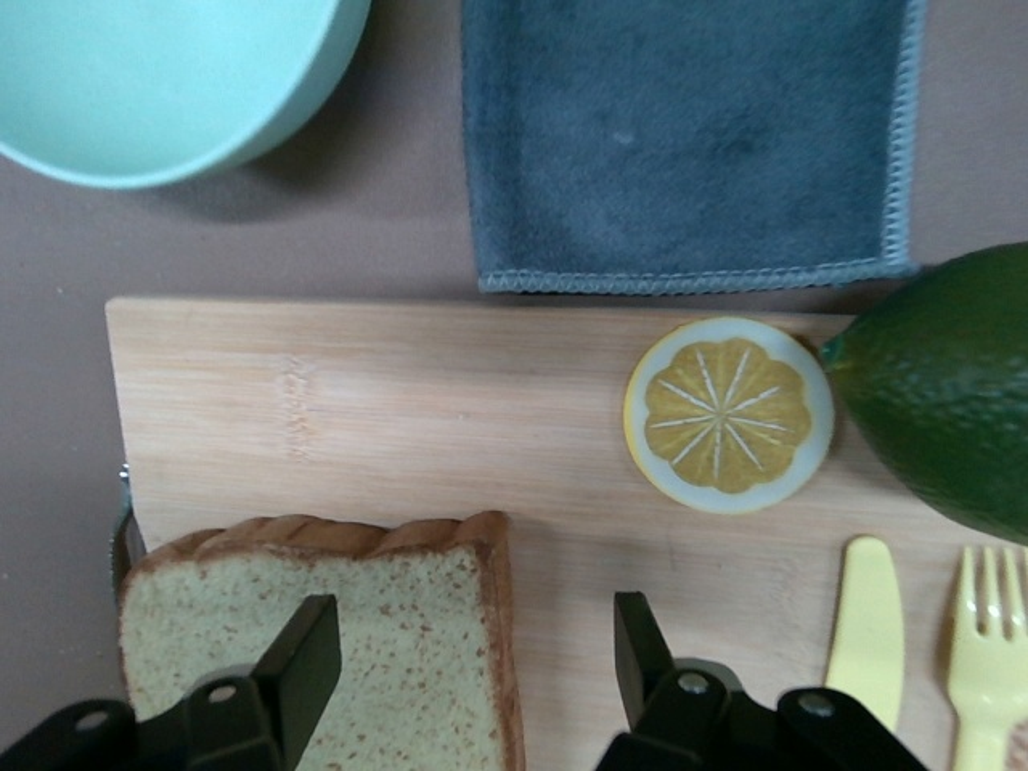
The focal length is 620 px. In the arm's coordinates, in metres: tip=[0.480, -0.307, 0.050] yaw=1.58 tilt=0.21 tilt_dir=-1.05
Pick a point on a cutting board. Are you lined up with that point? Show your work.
Cutting board: at (383, 413)
Going straight down, the gripper lands at: (496, 566)
Error right in the picture ≈ -0.040 m
Error up in the picture ≈ 0.042 m
Picture right, in the arm's axes = (cos(yaw), sin(yaw)) = (cos(1.58), sin(1.58)) = (-0.009, 1.000)
Picture up, in the arm's axes = (-sin(yaw), cos(yaw)) = (-1.000, -0.009)
Move = error right × picture right + error up × picture up = -0.040 × (-0.009, 1.000) + 0.042 × (-1.000, -0.009) = (-0.042, -0.040) m
Goal = tip + move = (0.480, -0.307) + (-0.042, -0.040) = (0.438, -0.347) m
Distance to move = √((-0.042)² + (-0.040)²) = 0.058 m
Lined up (within 0.02 m)? 0.058 ≥ 0.02, so no
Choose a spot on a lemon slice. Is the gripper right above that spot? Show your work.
Lemon slice: at (730, 410)
Going straight down, the gripper lands at: (496, 566)
Error right in the picture ≈ 0.067 m
Error up in the picture ≈ 0.048 m
Picture right, in the arm's axes = (cos(yaw), sin(yaw)) = (cos(1.58), sin(1.58)) = (-0.009, 1.000)
Picture up, in the arm's axes = (-sin(yaw), cos(yaw)) = (-1.000, -0.009)
Move = error right × picture right + error up × picture up = 0.067 × (-0.009, 1.000) + 0.048 × (-1.000, -0.009) = (-0.049, 0.067) m
Goal = tip + move = (0.480, -0.307) + (-0.049, 0.067) = (0.431, -0.240) m
Distance to move = √((-0.049)² + 0.067²) = 0.083 m
Lined up (within 0.02 m)? 0.083 ≥ 0.02, so no
